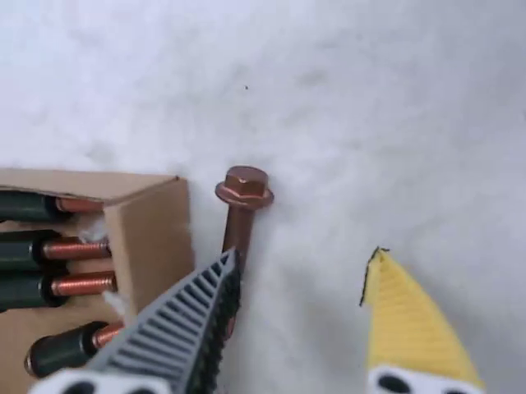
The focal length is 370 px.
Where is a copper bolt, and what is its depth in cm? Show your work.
Location: (94, 282)
Opposite edges: (82, 273), (84, 294)
Span in the image = √((84 − 82)² + (294 − 273)²) = 21 px
True span ≈ 1.0 cm
Depth = focal length × true span / span in the image = 370 × 1.0 / 21 = 17.6 cm
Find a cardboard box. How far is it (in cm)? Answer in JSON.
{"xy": [146, 213], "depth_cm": 14.4}
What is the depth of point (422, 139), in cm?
14.1
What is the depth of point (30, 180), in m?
0.17
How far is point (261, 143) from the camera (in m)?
0.16
